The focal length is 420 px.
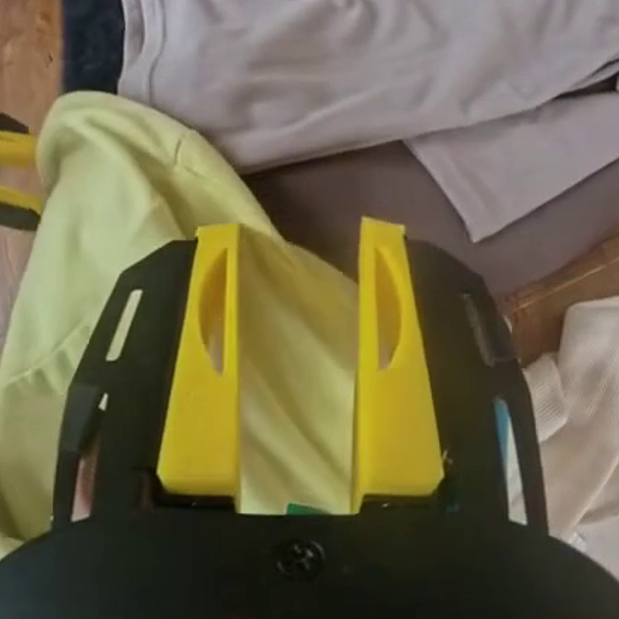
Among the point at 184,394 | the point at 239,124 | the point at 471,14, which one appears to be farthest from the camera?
the point at 471,14

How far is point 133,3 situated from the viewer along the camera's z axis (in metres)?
0.276

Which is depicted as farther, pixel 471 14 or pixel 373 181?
pixel 471 14

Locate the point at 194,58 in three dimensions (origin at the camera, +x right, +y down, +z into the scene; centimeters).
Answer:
(-8.0, -16.9, 24.7)

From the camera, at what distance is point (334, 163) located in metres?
0.246

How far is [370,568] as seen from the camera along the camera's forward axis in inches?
1.99

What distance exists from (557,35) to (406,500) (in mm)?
431

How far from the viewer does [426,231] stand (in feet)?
0.823

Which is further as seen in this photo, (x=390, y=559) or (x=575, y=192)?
(x=575, y=192)

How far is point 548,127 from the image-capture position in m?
0.266

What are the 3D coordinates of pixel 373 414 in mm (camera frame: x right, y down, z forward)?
(11, 19, 73)

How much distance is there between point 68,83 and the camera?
0.978ft

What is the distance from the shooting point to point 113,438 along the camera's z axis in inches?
2.65

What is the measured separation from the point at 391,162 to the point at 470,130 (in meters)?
0.064

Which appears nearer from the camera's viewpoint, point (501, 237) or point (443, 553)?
point (443, 553)

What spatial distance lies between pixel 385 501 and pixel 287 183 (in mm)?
208

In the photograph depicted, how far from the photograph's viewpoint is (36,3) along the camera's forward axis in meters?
1.039

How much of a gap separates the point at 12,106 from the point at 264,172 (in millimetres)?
1201

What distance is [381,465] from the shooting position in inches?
2.65

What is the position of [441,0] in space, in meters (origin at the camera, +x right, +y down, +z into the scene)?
(0.122, -0.268, 0.298)

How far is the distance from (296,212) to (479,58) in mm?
193

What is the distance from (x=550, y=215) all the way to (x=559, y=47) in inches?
6.99

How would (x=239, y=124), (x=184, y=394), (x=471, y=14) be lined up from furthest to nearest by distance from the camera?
(x=471, y=14) → (x=239, y=124) → (x=184, y=394)
